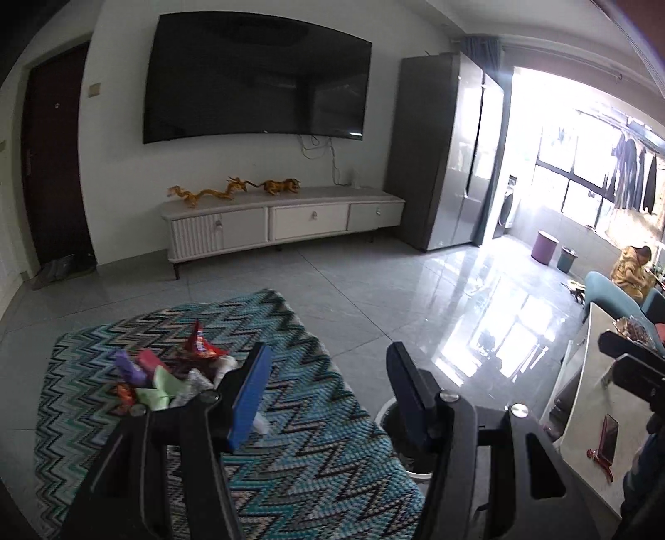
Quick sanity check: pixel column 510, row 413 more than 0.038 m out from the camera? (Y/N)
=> Y
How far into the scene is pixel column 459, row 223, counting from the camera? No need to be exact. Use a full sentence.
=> In camera coordinates, pixel column 459, row 223 has a depth of 2.1 m.
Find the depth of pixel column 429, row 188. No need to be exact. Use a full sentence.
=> The z-distance from the camera to pixel column 429, row 188 is 1.8 m.
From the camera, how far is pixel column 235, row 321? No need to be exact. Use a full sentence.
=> The camera sees pixel column 235, row 321 at a depth of 0.5 m.
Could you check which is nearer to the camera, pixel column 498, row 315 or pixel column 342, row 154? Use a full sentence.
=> In the comparison between pixel column 498, row 315 and pixel column 342, row 154, the closer to the camera is pixel column 498, row 315.
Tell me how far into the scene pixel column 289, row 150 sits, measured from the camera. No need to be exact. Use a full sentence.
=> Pixel column 289, row 150 appears at a camera distance of 1.6 m.
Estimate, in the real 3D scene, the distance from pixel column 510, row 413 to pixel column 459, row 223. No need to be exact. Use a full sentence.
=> A string stretched from pixel column 510, row 413 to pixel column 459, row 223 would measure 2.4 m.
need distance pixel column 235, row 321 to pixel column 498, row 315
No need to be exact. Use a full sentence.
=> The estimated distance from pixel column 498, row 315 to pixel column 235, row 321 is 1.6 m.
